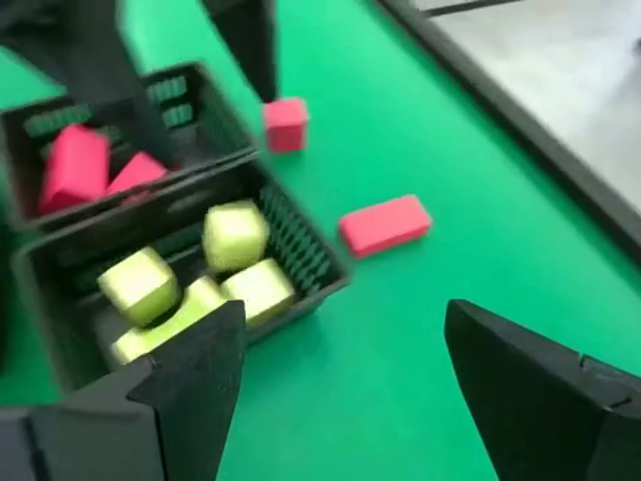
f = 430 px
Guess how far the red cube at column 285, row 120 is from the lens.
Answer: 0.339 m or so.
Find the distance between point column 347, row 70 and the camera.
Answer: The depth is 0.438 m.
does the camera sit more than 4 m from point column 605, row 50
Answer: No.
Which of these is closer to the viewer: point column 393, row 353 or point column 409, row 118?
Answer: It's point column 393, row 353.
Depth check: is point column 366, row 222 in front of point column 387, row 441 from the camera's point of view?
Answer: No.
